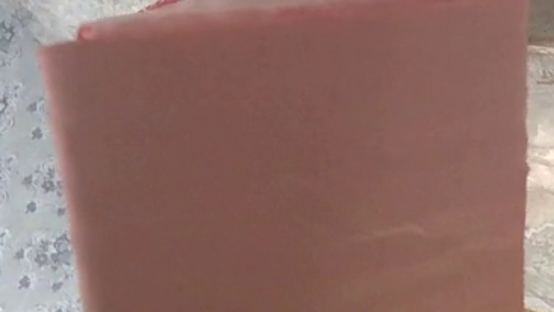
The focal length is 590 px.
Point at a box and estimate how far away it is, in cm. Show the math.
Position in the image: (297, 212)
Opposite edges: (70, 225), (524, 225)
Size in pixels = 524 − 70 = 454 px
Actual size ≈ 4.4 cm
Depth = focal length × actual size ÷ size in pixels = 590 × 4.4 ÷ 454 = 5.7 cm
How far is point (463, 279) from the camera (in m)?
0.061
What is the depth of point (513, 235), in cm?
6.2
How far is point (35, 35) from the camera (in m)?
0.662
